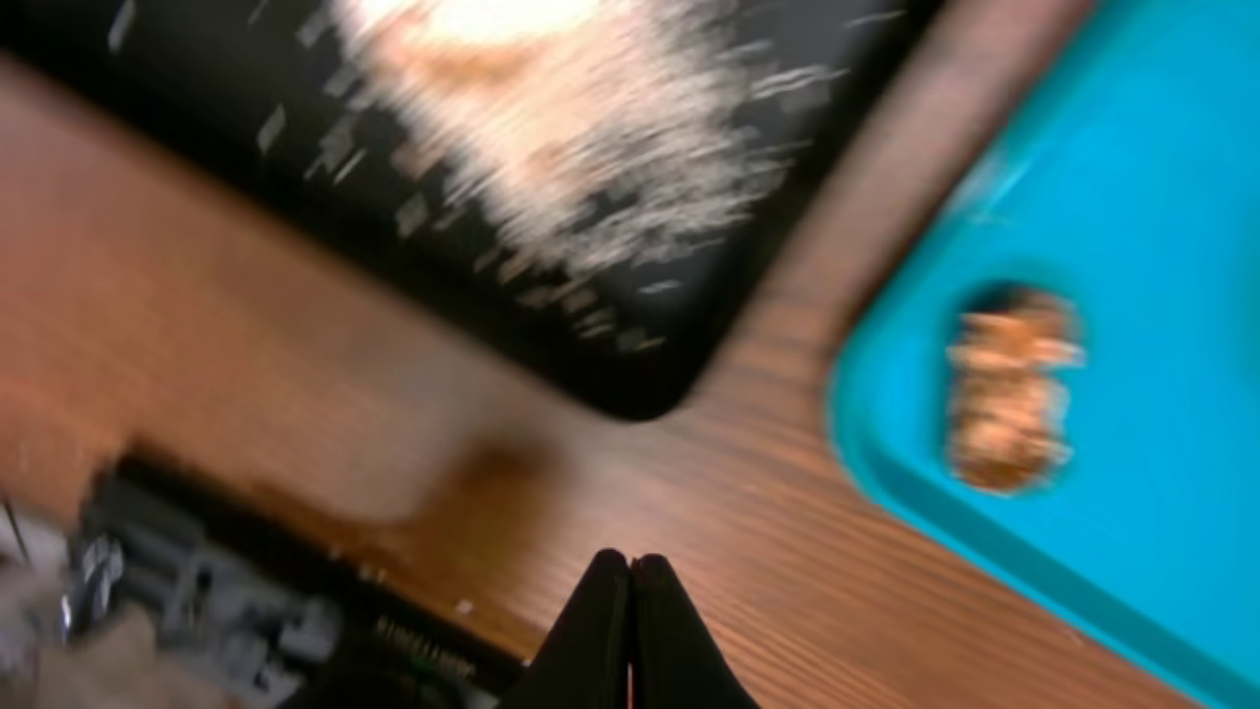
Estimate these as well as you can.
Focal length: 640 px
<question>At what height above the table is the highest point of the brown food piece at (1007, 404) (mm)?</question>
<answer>26 mm.</answer>
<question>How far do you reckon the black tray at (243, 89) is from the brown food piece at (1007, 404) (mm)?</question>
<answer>275 mm.</answer>
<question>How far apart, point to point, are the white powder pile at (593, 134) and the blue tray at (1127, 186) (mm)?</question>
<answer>170 mm.</answer>
